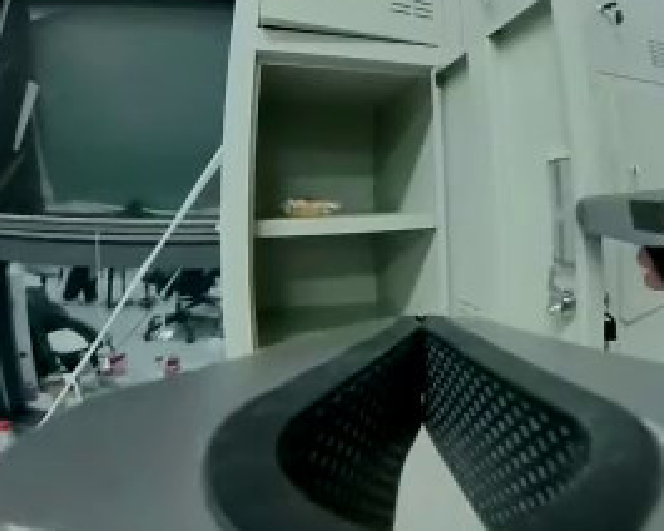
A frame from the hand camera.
pixel (439, 296) camera distance (inches):
22.0
pixel (249, 86) camera distance (inches):
16.8
pixel (419, 201) camera depth (inches):
24.0
deeper object, pixel (151, 226) vs pixel (404, 33):
pixel (151, 226)
distance pixel (439, 296) to pixel (404, 33) (inches):
15.2
nearer to lens (pixel (284, 251) / pixel (181, 146)):
pixel (284, 251)
